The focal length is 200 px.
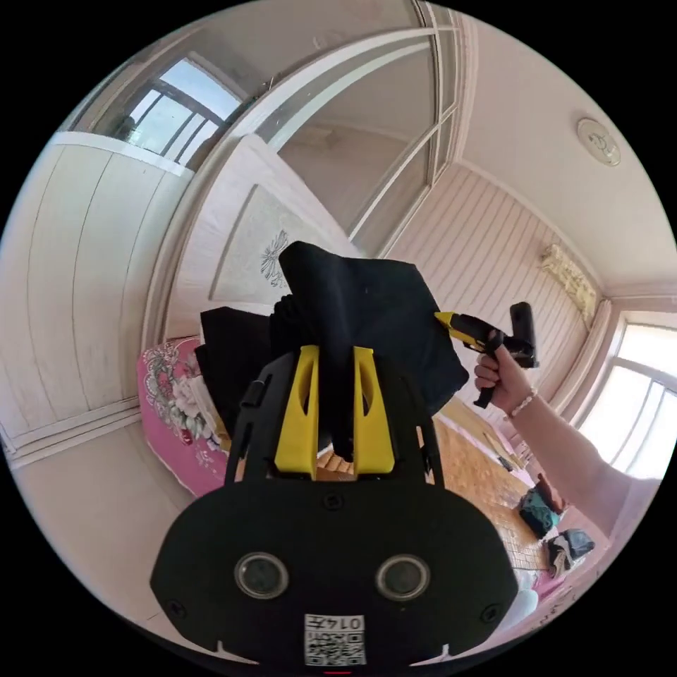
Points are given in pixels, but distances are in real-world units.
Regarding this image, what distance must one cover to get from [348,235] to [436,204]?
1.972m

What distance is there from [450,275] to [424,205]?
1131 millimetres

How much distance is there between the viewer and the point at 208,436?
380 mm

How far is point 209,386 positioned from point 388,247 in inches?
111.79

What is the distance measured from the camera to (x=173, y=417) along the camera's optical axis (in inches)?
14.80

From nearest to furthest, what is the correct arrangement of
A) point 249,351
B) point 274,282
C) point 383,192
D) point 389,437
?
1. point 389,437
2. point 249,351
3. point 274,282
4. point 383,192

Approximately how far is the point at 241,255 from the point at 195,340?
1.111 ft

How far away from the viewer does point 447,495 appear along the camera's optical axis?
46mm

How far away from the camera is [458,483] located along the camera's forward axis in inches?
28.58

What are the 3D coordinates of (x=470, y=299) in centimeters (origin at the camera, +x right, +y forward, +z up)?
(178.9, 238.5, 64.4)

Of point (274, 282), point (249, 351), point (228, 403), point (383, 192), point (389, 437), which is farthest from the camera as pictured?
point (383, 192)

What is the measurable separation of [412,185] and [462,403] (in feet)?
9.592

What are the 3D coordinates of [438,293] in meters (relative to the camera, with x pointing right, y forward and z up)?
(1.348, 2.524, 0.723)

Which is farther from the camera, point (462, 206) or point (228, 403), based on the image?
point (462, 206)

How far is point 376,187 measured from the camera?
1.317 m

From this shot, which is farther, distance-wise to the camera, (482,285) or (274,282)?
(482,285)

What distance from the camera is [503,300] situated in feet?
7.260

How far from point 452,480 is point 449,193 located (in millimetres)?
3450

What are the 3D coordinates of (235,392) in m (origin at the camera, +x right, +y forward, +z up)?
(-0.195, 0.326, -0.085)

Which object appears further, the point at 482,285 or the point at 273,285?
the point at 482,285

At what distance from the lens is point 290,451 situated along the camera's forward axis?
0.209 feet

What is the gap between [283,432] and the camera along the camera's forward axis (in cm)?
6.9

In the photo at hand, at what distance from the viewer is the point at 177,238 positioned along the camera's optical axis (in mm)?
402
